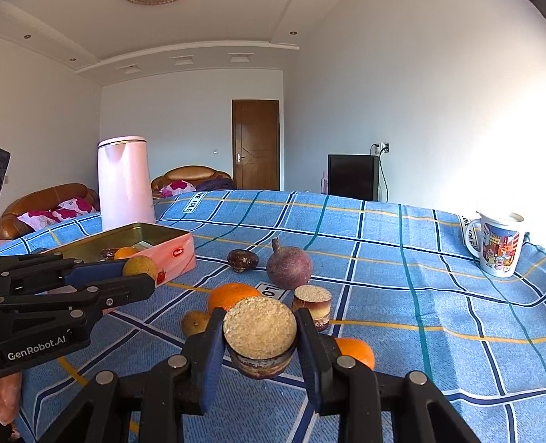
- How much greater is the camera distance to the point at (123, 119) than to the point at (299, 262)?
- ~3443mm
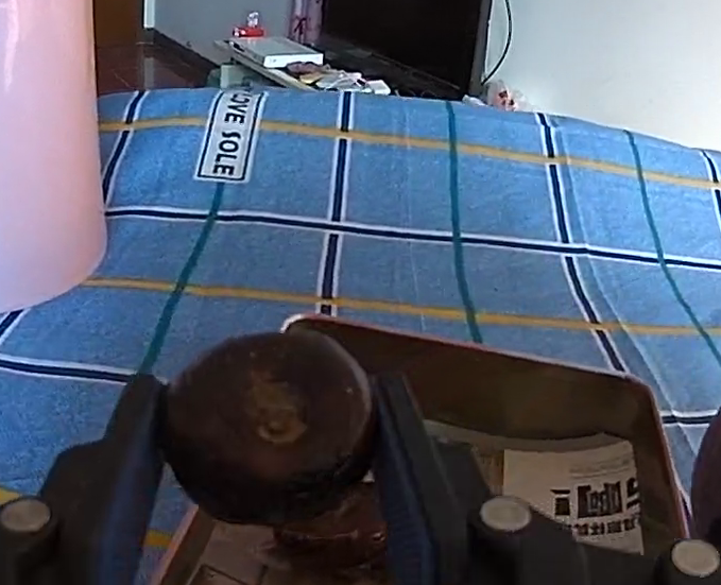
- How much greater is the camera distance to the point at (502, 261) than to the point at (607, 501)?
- ~172mm
